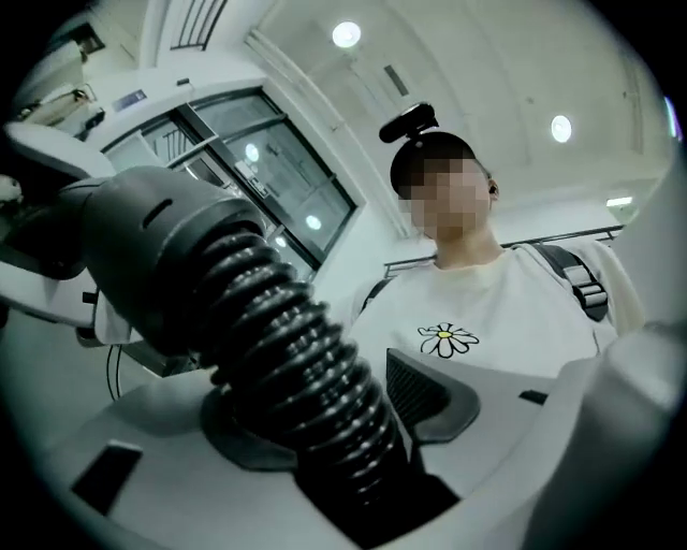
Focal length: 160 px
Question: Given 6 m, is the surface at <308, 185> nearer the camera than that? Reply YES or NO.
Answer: YES.

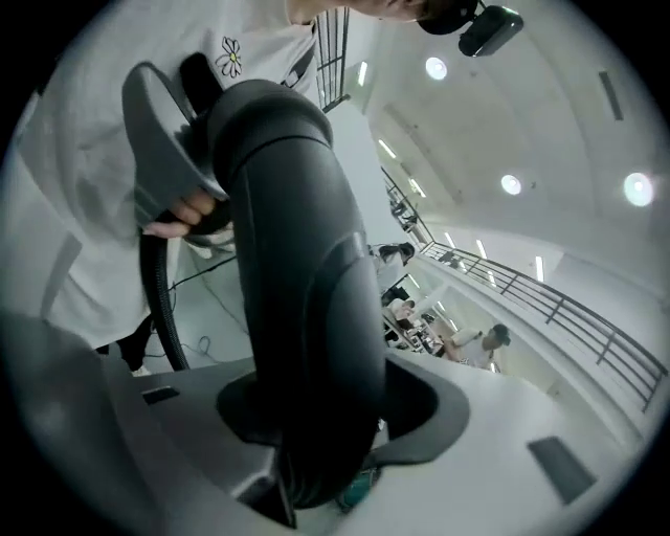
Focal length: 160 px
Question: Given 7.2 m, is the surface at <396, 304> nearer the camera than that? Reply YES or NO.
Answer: YES.

